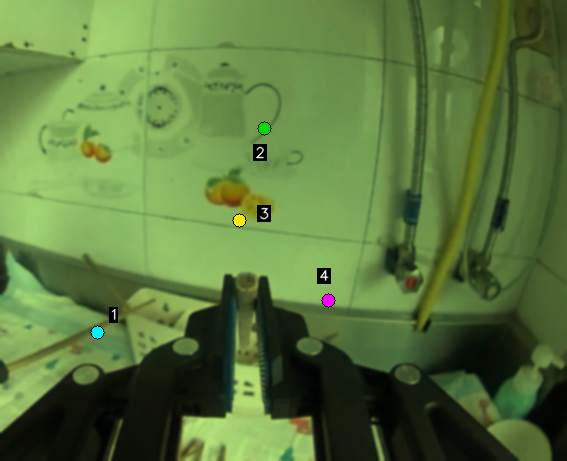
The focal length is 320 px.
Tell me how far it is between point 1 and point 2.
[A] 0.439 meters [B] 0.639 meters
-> A
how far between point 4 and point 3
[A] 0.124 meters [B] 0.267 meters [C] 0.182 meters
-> C
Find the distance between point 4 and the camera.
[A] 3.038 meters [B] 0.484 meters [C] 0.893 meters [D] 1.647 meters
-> B
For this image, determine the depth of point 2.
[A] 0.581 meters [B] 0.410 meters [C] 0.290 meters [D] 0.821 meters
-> B
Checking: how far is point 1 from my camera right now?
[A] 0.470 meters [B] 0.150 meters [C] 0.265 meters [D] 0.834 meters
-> A
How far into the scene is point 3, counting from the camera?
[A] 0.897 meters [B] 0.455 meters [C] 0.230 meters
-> B
